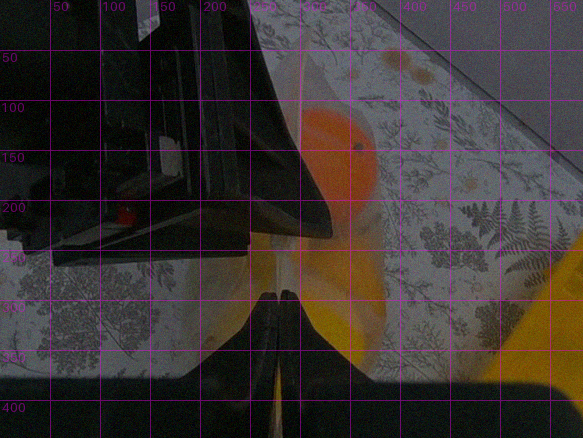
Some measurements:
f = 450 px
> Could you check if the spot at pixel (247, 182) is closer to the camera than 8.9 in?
yes
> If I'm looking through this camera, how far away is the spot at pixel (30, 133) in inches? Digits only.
4.3
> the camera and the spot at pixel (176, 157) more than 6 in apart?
no
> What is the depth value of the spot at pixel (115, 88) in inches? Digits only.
4.0
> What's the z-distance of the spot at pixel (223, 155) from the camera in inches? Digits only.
4.3
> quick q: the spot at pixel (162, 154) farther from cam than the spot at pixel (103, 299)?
no
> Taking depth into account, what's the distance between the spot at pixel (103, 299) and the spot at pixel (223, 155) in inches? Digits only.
13.4
